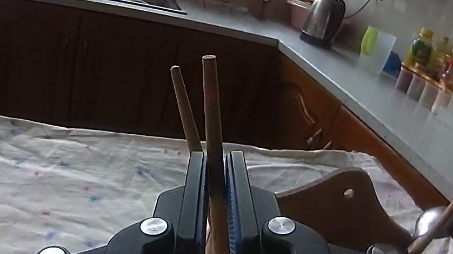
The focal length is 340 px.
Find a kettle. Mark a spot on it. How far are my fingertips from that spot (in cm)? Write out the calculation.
Where the fingertips would meet: pixel (214, 165), depth ≈ 13.1 cm
Kettle: pixel (324, 18), depth ≈ 139.4 cm
Ahead = object depth - fingertip depth = 139.4 - 13.1 = 126.3 cm
Right of the fingertips ≈ 47.2 cm
Down from the fingertips ≈ -29.1 cm
Distance = √(ahead² + right² + down²) = √(126.3² + 47.2² + (-29.1)²) = 137.9 cm
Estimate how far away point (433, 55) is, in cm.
120.4
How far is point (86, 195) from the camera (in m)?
0.328
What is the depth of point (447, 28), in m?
1.149
